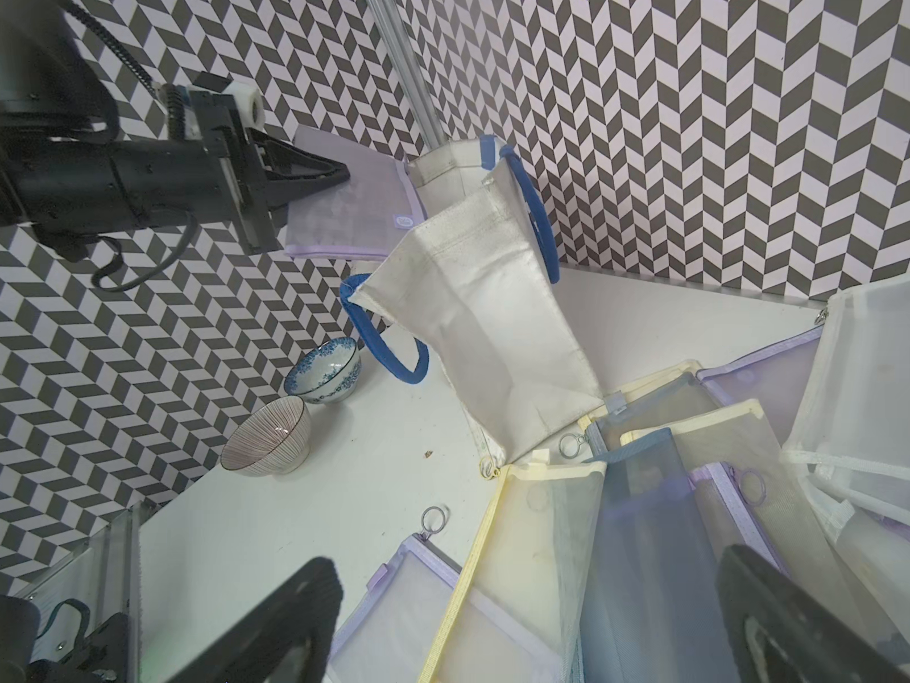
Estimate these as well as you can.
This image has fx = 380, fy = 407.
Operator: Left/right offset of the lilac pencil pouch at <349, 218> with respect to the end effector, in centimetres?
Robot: left by 14.3 centimeters
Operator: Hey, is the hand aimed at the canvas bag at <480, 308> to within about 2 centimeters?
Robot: no
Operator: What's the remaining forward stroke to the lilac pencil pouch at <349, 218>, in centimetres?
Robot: 29.3 centimeters
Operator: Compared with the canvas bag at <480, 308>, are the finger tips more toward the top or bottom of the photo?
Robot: bottom
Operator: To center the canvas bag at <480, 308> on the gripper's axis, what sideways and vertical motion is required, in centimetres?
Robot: left by 2.4 centimeters, down by 2.5 centimeters
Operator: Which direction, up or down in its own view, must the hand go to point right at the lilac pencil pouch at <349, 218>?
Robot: up
